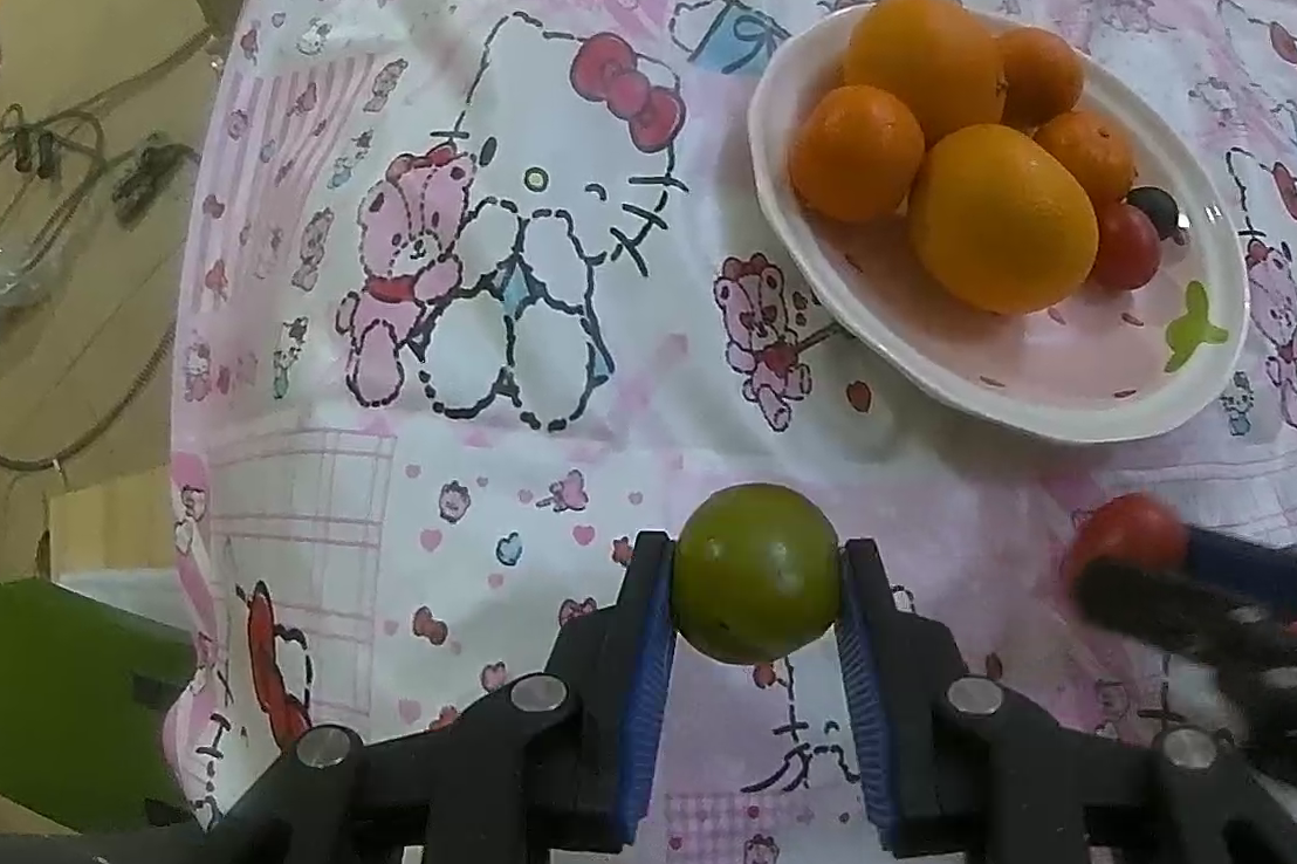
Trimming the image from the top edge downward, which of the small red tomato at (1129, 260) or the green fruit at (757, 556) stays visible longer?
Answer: the green fruit
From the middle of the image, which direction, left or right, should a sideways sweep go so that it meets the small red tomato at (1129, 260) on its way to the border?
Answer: right
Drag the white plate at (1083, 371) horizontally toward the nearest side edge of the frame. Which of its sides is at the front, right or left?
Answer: right
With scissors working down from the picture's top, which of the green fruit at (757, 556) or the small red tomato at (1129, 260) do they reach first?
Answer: the small red tomato
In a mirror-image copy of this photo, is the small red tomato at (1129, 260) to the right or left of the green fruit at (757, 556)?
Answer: left
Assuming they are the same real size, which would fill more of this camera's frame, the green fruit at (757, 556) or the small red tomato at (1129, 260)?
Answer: the green fruit
